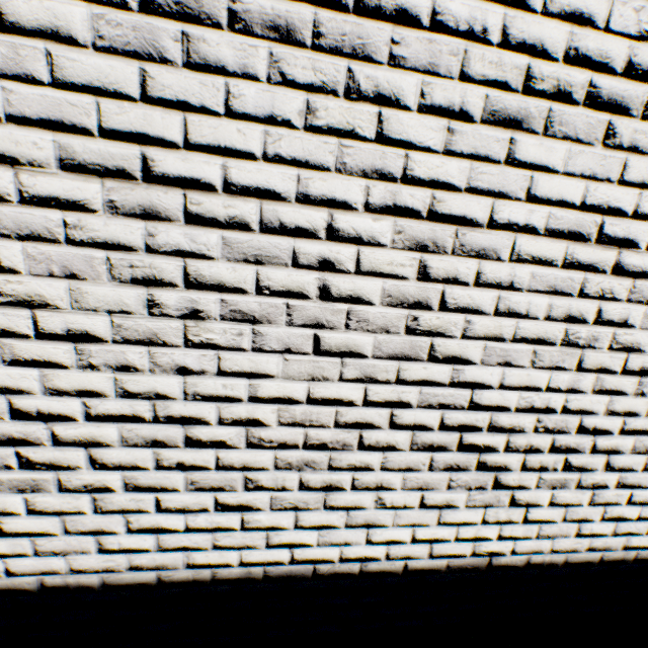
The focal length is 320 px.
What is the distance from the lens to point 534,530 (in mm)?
1845

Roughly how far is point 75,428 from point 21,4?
140 centimetres

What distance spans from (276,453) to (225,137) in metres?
1.28

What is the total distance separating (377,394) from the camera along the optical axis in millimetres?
1449

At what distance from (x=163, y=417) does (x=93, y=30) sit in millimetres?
1316

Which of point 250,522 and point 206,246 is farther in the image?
point 250,522

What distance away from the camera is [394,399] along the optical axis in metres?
1.47

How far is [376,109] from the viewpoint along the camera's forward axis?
1.12 meters

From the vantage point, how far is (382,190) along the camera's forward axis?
1.20 meters

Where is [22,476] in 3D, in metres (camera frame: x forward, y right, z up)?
(1.34, -1.25, -0.63)

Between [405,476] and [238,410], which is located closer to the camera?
[238,410]

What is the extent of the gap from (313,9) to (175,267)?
0.95 m

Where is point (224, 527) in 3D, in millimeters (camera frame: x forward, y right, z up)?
(1551, -477, -972)

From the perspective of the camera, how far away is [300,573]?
1.70 metres

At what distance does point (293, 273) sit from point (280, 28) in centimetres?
77

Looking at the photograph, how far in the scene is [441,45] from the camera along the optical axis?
1089 millimetres

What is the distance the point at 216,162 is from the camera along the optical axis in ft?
3.61

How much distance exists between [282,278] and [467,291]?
0.77 m

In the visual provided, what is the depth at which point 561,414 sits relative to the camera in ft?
5.33

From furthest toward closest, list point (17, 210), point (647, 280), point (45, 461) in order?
1. point (647, 280)
2. point (45, 461)
3. point (17, 210)

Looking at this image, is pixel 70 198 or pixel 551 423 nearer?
pixel 70 198

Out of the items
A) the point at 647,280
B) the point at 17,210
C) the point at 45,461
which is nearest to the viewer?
the point at 17,210

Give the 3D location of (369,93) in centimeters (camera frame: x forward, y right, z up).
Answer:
(110, 15, 78)
